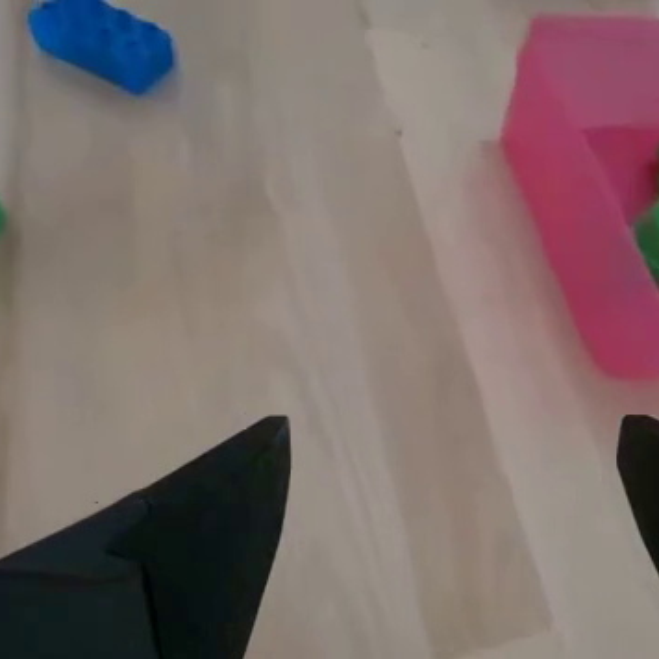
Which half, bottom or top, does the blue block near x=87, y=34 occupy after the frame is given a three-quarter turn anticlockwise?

top

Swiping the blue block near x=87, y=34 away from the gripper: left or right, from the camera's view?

left

